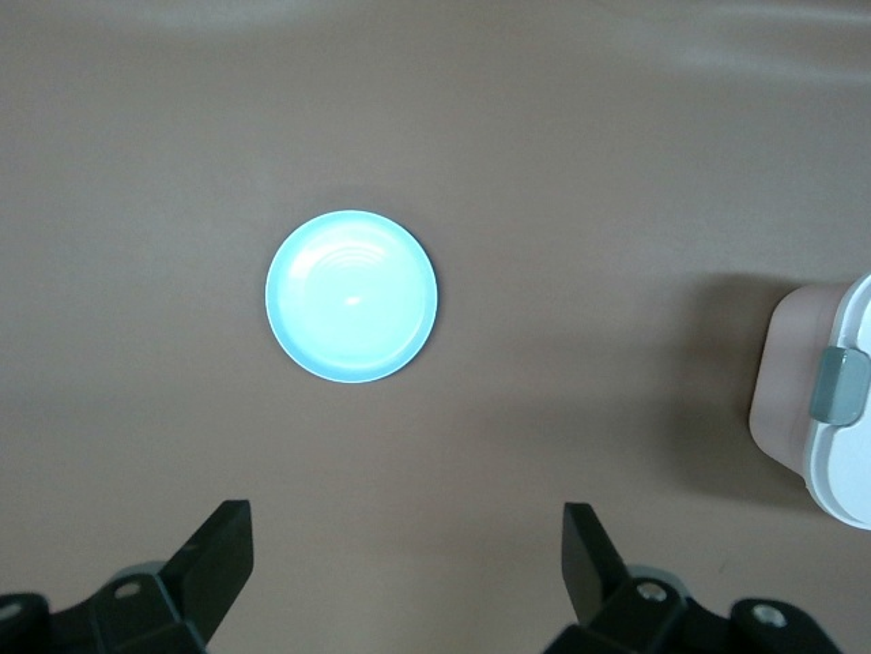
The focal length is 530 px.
Question: is the blue plate over 10 centimetres wide
Return a boolean.
Answer: True

Question: What's the camera depth reading for the blue plate? Report lengths in centimeters. Round it. Spell it out.
Answer: Fifty-eight centimetres

